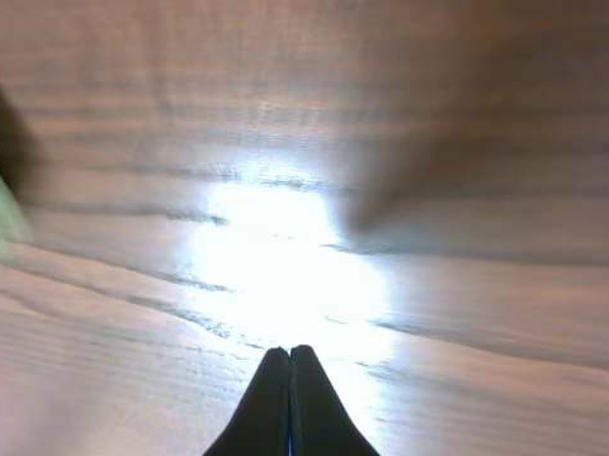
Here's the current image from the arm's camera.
Q: closer one? pixel <481, 246> / pixel <22, 247>
A: Pixel <481, 246>.
Q: How far apart, point to point, are pixel <430, 222> and pixel <562, 222>?
A: About 3.0 cm.
Q: At what distance from the camera does pixel <66, 66> appear?
A: About 11.5 cm.
Q: What's the front-to-back distance from pixel <273, 96> to pixel <188, 327>, relative to the camera?
A: About 4.6 cm.
Q: Tell me how far it is between pixel <273, 96> and pixel <22, 247>.
A: About 12.2 cm.
Q: what is distance of pixel <430, 222> to the camera
A: About 10.8 cm.
Q: Taking depth into account, what's the distance between pixel <188, 327> and pixel <66, 66>?
A: About 9.4 cm.
